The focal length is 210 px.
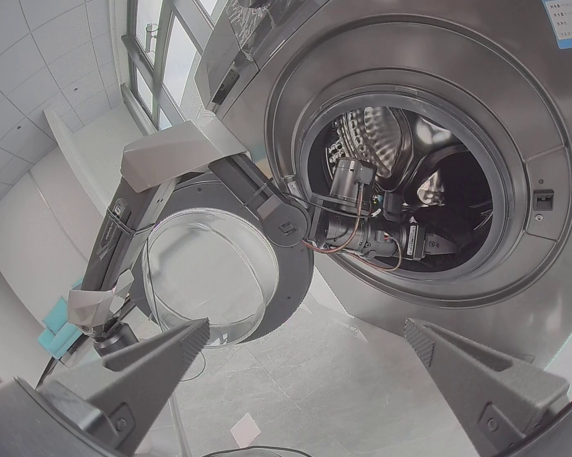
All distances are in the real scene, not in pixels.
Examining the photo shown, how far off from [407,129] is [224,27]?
17.46 inches

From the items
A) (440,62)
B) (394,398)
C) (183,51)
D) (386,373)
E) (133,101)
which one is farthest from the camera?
(133,101)

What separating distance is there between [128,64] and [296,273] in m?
3.96

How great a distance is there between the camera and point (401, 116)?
416mm

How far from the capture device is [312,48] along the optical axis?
7.37 inches

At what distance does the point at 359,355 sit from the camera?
570 mm

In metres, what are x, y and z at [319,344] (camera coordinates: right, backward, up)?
(0.111, -0.683, -0.407)

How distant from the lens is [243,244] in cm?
40.2

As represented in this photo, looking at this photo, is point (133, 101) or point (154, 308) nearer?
point (154, 308)

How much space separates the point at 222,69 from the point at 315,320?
2.695 ft

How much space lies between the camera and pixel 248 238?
0.41m

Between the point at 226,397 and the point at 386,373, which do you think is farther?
the point at 226,397

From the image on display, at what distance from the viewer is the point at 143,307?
1.490ft

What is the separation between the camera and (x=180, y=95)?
77.06 inches

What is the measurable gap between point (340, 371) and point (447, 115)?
26.85 inches

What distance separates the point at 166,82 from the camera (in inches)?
78.85

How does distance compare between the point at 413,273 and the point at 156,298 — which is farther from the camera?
the point at 156,298

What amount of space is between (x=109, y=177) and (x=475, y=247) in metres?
4.18

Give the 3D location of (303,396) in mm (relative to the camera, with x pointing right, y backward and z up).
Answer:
(44, -554, -519)

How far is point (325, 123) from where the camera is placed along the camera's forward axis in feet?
0.83

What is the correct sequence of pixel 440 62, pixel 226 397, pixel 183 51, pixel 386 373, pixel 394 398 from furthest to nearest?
pixel 183 51
pixel 226 397
pixel 386 373
pixel 394 398
pixel 440 62

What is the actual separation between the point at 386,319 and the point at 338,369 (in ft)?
0.73

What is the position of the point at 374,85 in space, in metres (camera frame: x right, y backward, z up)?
(0.090, -0.179, 0.148)
